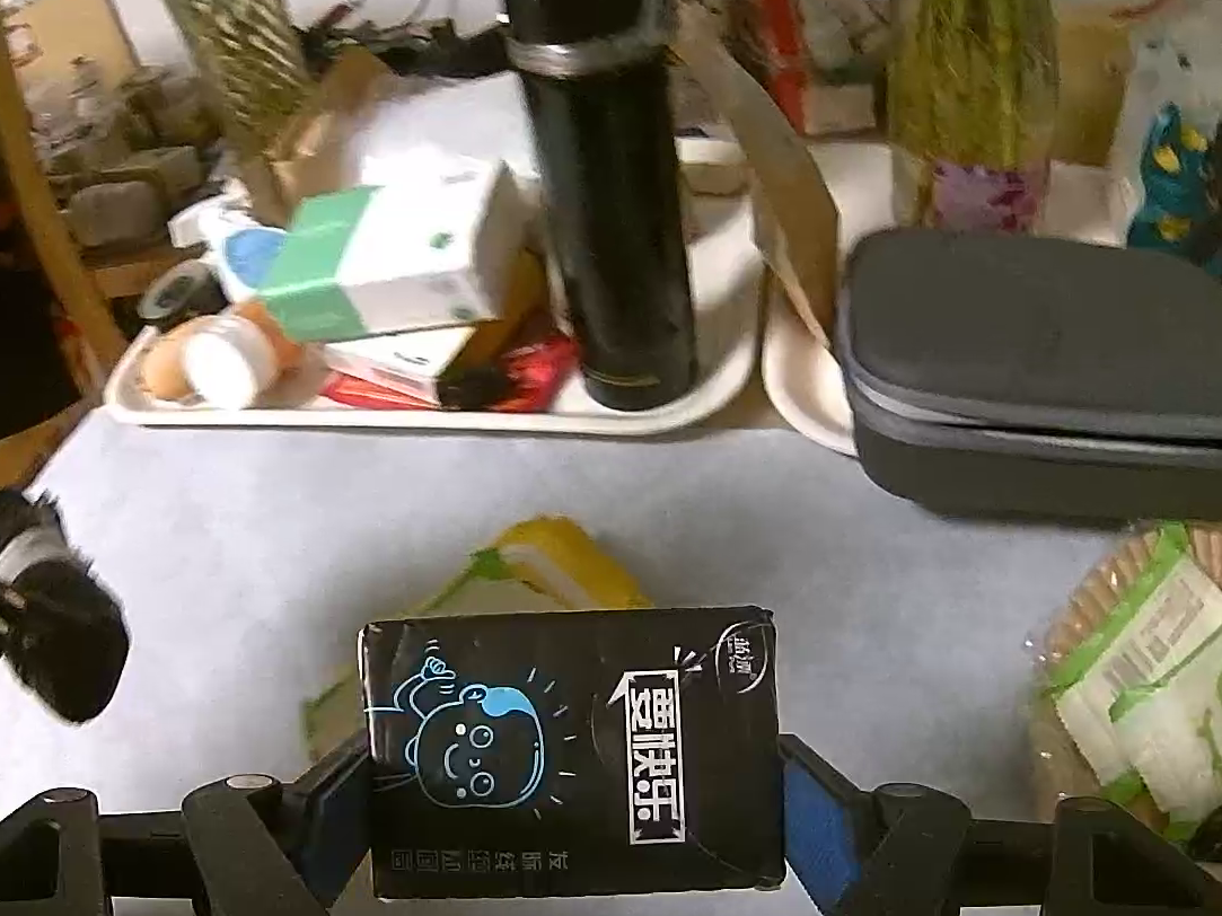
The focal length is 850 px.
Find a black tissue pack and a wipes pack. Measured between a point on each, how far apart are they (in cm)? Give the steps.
Black tissue pack: pixel (571, 750), depth ≈ 12.3 cm
Wipes pack: pixel (557, 562), depth ≈ 33.9 cm
Gap across the image ≈ 2.5 cm
Depth gap = 33.9 − 12.3 = 21.6 cm
Distance = √(gap across the image² + depth gap²) = √(2.5² + 21.6²) = 21.7 cm
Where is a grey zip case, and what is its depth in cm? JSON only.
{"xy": [1061, 363], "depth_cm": 29.7}
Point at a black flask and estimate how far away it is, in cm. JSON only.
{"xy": [608, 169], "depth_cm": 32.8}
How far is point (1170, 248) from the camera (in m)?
0.391
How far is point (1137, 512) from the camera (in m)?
0.301
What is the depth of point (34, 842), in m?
0.071
